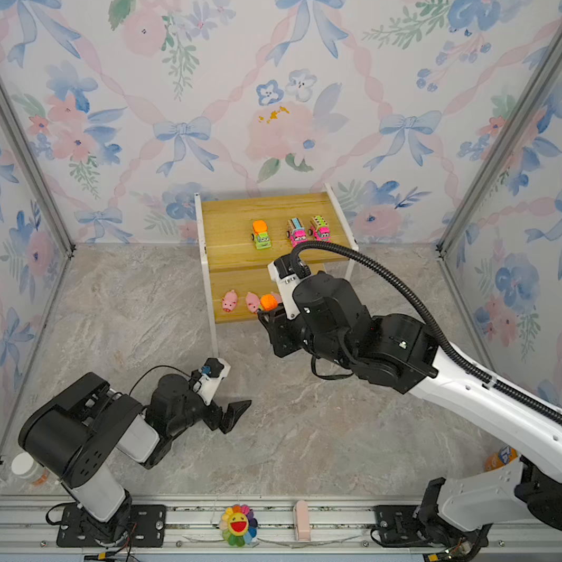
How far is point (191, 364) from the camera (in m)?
0.98
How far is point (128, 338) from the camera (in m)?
1.03
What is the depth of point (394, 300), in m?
1.10
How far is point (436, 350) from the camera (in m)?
0.45
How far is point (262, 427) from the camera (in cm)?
88.0
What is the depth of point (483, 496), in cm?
55.1
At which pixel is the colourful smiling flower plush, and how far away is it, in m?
(239, 523), 0.759 m
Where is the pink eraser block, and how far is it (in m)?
(303, 529), 0.727 m
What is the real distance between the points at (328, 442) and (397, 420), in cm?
17.2
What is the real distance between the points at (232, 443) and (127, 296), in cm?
50.0
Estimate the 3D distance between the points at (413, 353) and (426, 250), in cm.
88.9
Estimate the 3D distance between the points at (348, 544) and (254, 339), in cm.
47.6
